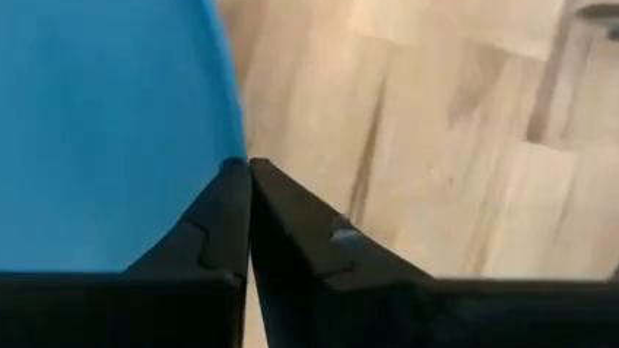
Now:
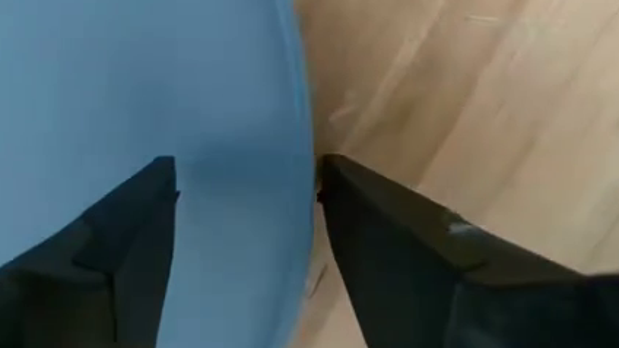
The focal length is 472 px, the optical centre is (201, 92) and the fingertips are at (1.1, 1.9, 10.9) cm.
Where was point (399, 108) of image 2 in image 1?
[228, 12]
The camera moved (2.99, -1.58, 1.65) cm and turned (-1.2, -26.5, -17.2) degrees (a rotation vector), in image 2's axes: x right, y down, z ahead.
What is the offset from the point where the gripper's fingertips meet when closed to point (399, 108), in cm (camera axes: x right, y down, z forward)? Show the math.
Match in image 1: (228, 12)
Lens distortion: small
Without the rotation = (228, 12) rotated by (1.2, 26.5, 17.2) degrees = (498, 38)
Disparity in x = 498 - 399 = 99 px
Pixels from centre = 498 - 201 = 297 px
Depth = (focal length × move right - pixels from centre × move ahead) / disparity = (472 × 2.99 - 297 × 1.65) / 99 = (1411.28 - 490.05) / 99 = 921.23 / 99 = 9.3 cm
Right of the camera = (x - centre x) × depth / focal length = (399 - 201) × 9.3 / 472 = 3.9 cm
Down from the camera = (y - centre y) × depth / focal length = (108 - 92) × 9.3 / 472 = 0.3 cm
Offset = (right, down, depth) - fingertips = (3.9, 0.3, 9.3) - (1.1, 1.9, 10.9) = (2.8, -1.6, -1.6) cm
Is that point where the fingertips would close? no
